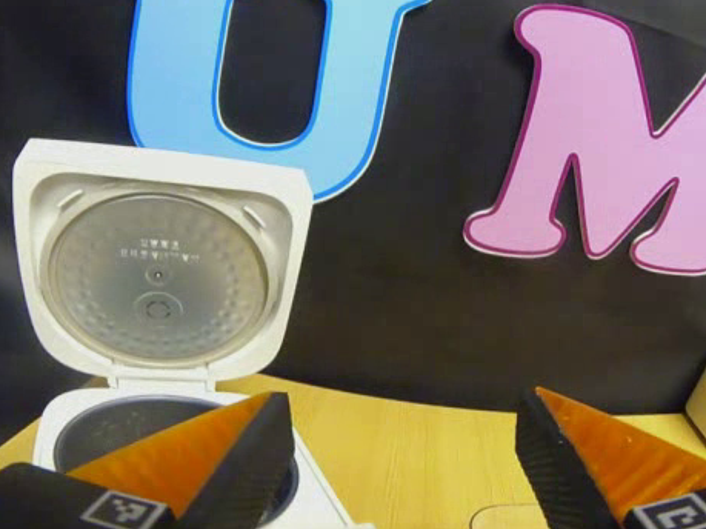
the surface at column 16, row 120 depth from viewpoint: 0.503 metres.
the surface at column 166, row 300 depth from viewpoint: 0.419 metres.
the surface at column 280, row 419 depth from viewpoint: 0.149 metres.
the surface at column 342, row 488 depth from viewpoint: 0.551 metres.
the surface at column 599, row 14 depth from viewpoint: 0.381 metres.
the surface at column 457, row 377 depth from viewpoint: 0.644 metres.
